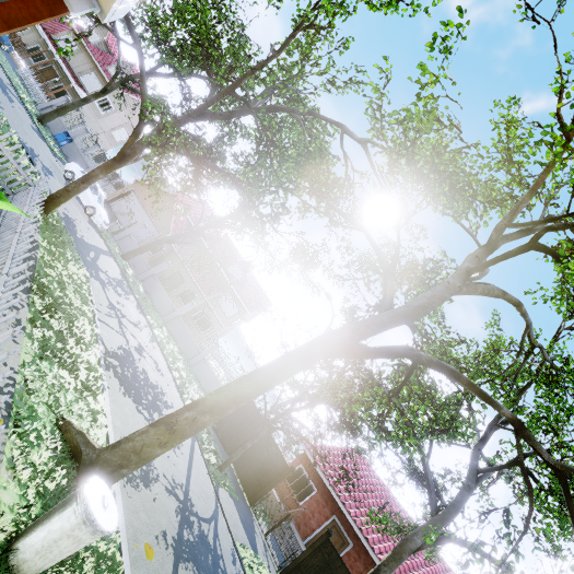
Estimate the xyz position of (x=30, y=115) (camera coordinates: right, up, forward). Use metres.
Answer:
(-17.25, 11.60, 23.63)

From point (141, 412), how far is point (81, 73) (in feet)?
122

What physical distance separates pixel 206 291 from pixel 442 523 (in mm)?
27555

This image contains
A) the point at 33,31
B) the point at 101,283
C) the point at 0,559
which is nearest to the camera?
the point at 0,559

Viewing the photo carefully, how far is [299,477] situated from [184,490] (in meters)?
14.1

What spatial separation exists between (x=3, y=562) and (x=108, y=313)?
11.0 meters

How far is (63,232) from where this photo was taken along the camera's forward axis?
14048 mm

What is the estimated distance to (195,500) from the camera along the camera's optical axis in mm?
11108

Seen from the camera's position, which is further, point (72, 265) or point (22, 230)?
point (72, 265)

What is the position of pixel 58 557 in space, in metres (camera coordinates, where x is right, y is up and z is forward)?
(-2.54, -2.99, 4.15)

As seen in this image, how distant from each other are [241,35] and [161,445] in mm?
22738

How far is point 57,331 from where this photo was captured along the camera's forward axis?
27.6 ft

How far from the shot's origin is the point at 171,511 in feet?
29.7

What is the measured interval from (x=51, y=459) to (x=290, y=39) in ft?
41.1

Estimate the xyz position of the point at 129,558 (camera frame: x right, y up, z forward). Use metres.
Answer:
(-2.73, -4.70, 6.45)

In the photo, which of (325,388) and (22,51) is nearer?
(325,388)

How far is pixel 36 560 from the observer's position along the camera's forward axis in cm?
408

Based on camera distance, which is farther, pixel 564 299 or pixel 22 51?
pixel 22 51

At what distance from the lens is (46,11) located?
8.82 ft

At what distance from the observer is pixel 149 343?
17.7 m

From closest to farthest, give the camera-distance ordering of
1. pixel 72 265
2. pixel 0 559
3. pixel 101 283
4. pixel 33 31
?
pixel 0 559, pixel 72 265, pixel 101 283, pixel 33 31

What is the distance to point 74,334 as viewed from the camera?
31.2 ft

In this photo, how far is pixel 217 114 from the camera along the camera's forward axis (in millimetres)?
14142
